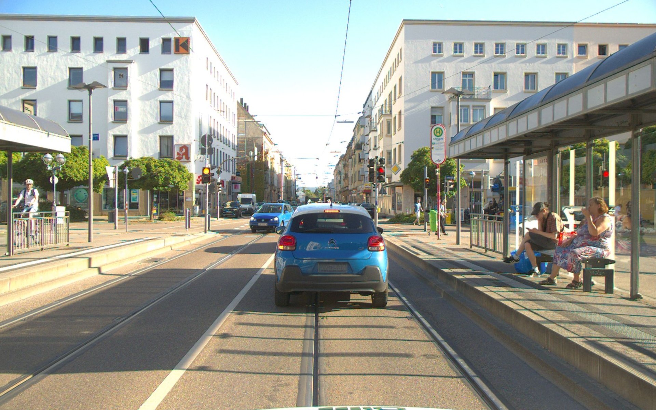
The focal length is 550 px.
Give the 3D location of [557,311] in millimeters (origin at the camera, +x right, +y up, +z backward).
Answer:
(2477, -1155, -6095)

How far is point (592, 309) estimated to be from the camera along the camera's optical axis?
637 centimetres

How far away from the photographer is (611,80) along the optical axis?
5.75m

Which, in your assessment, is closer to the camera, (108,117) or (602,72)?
(602,72)

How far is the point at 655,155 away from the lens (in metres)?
43.1

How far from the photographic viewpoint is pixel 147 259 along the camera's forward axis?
47.8ft

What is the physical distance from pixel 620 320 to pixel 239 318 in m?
4.50

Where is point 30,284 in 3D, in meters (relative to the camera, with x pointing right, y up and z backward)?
(-5.09, -1.32, -9.27)

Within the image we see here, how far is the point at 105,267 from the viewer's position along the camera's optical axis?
39.4ft

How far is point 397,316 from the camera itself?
300 inches

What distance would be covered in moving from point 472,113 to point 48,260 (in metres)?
45.9

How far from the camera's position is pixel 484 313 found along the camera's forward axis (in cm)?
711

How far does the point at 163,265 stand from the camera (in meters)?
13.6

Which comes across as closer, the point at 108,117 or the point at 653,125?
the point at 653,125

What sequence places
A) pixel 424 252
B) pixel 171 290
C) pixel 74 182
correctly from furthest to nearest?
pixel 74 182 > pixel 424 252 > pixel 171 290

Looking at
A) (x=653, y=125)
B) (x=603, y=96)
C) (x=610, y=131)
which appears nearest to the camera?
(x=603, y=96)

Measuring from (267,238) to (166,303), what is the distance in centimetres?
1543

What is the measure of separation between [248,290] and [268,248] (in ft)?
29.0

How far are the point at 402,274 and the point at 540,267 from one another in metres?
3.16

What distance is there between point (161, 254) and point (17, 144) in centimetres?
662

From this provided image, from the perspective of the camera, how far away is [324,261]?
774 cm

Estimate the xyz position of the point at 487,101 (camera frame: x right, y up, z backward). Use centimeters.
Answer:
(1452, 898, -5200)

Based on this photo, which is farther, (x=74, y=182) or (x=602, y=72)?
(x=74, y=182)
